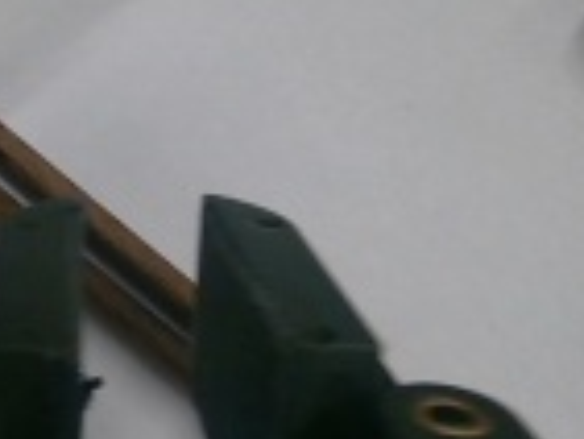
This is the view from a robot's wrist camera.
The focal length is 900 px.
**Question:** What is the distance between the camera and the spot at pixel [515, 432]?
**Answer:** Somewhere near 7.5 centimetres.

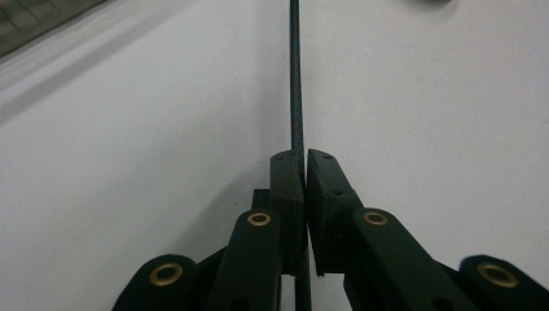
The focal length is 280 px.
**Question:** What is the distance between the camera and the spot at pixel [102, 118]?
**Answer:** Somewhere near 13.5 centimetres.

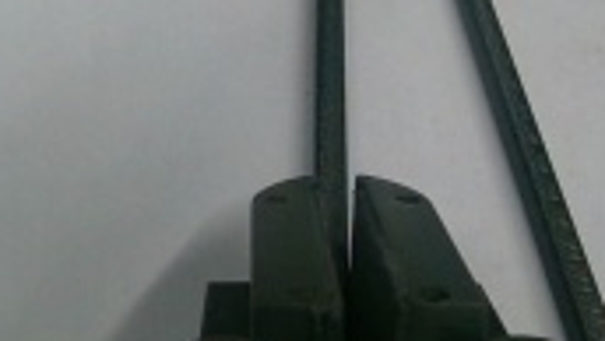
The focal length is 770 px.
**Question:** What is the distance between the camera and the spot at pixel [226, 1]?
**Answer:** Somewhere near 13.6 centimetres.

